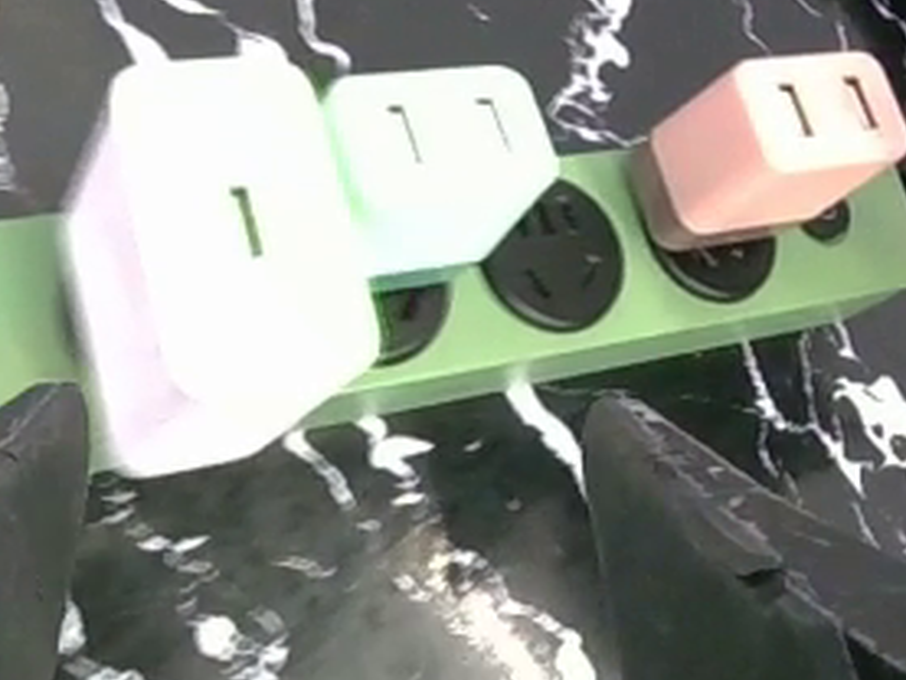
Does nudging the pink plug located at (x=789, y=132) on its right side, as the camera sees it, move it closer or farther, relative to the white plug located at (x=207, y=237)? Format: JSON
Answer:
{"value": "closer"}
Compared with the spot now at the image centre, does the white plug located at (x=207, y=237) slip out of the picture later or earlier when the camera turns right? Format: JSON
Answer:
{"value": "earlier"}
